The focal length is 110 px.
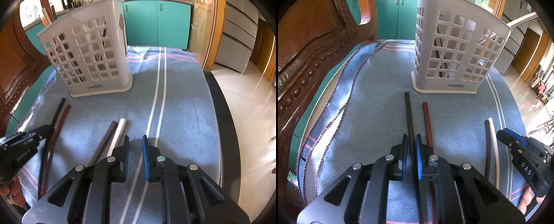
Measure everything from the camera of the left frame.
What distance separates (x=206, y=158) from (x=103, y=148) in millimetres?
128

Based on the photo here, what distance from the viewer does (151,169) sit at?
0.232 ft

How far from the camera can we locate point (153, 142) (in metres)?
0.13

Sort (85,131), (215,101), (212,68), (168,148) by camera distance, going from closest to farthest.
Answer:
(168,148)
(85,131)
(215,101)
(212,68)

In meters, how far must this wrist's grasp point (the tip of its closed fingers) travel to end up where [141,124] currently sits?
0.03

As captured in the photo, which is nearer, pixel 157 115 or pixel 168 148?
pixel 168 148

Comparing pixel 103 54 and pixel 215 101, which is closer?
pixel 103 54

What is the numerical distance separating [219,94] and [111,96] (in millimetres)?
996

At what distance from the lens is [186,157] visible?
10.5cm

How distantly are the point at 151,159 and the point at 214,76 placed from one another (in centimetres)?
130.4

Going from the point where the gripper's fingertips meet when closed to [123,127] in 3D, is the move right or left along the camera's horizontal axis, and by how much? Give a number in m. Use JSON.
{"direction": "left", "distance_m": 0.019}

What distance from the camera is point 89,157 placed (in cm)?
12.1

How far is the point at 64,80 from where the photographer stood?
0.16 metres

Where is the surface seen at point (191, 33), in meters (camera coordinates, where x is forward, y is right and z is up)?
(0.961, 0.715, 1.028)

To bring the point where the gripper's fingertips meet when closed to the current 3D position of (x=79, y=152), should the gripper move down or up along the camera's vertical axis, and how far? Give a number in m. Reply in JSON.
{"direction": "down", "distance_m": 0.021}

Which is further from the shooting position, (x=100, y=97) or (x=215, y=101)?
(x=215, y=101)

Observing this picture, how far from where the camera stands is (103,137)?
13.7 cm

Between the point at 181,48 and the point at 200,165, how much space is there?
1593mm

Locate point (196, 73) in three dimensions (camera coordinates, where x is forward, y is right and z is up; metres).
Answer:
(0.179, 0.120, 0.076)

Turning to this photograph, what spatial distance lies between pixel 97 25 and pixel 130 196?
0.21m

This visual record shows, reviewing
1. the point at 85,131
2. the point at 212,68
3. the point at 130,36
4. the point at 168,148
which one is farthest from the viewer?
the point at 130,36

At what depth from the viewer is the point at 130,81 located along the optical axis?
19.1 cm

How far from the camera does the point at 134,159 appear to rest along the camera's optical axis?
0.12 m

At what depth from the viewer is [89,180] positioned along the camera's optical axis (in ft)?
0.20

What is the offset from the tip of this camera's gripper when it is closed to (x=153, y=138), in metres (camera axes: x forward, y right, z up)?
(0.000, 0.020, 0.004)

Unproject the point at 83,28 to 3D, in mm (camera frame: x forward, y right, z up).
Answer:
(91, -68, 107)

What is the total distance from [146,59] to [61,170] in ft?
0.91
